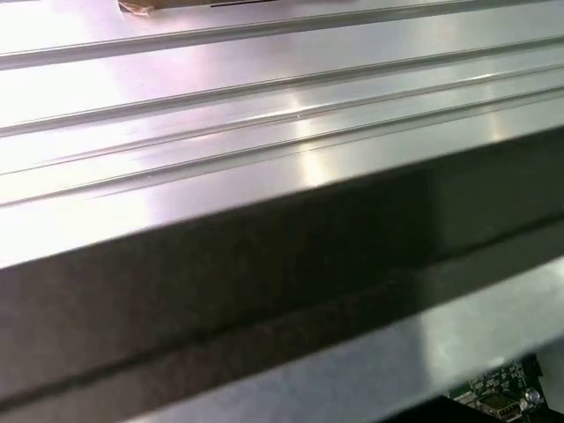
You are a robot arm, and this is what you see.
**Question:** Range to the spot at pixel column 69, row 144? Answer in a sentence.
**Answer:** The spot at pixel column 69, row 144 has a depth from the camera of 18 cm.

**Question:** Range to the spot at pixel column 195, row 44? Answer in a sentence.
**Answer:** The spot at pixel column 195, row 44 has a depth from the camera of 21 cm.

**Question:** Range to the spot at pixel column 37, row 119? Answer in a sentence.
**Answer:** The spot at pixel column 37, row 119 has a depth from the camera of 18 cm.

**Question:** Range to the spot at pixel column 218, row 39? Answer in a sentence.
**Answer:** The spot at pixel column 218, row 39 has a depth from the camera of 22 cm.

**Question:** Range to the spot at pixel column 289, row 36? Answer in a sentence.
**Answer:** The spot at pixel column 289, row 36 has a depth from the camera of 22 cm.

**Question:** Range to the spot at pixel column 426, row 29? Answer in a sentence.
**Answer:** The spot at pixel column 426, row 29 has a depth from the camera of 24 cm.

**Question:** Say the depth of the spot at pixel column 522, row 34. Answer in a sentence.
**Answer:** Along the camera's viewing axis, the spot at pixel column 522, row 34 is 26 cm out.

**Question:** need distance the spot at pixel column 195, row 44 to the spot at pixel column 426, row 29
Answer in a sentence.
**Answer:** The distance of the spot at pixel column 195, row 44 from the spot at pixel column 426, row 29 is about 16 cm.

